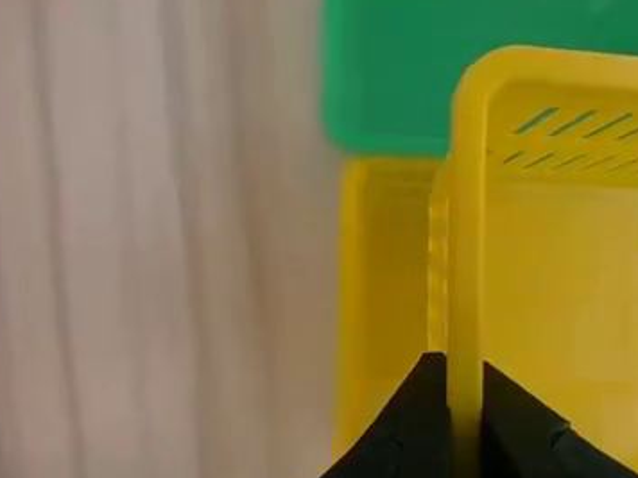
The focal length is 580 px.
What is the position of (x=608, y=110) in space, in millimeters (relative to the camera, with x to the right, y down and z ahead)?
(52, -23, 100)

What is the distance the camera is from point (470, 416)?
0.258ft

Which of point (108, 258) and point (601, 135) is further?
point (108, 258)

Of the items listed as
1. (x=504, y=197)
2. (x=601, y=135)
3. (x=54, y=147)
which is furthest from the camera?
(x=54, y=147)

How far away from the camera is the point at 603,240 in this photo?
169 mm

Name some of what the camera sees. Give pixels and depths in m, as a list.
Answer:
- green basket [547, 0]: 0.205 m

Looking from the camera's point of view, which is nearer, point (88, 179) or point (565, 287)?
point (565, 287)

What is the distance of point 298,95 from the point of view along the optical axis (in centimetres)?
20.0

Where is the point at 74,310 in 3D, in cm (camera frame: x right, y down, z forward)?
(-7.8, 2.4, 19.9)

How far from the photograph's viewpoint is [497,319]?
167 mm

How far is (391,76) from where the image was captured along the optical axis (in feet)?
0.661

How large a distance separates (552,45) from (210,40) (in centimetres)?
12.0

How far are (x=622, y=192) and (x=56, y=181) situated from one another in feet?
0.578

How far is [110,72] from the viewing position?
0.640 feet

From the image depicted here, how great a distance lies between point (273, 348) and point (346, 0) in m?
0.120

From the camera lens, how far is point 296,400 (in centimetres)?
20.7

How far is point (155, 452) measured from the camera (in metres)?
0.205

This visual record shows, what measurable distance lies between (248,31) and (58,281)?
101 millimetres
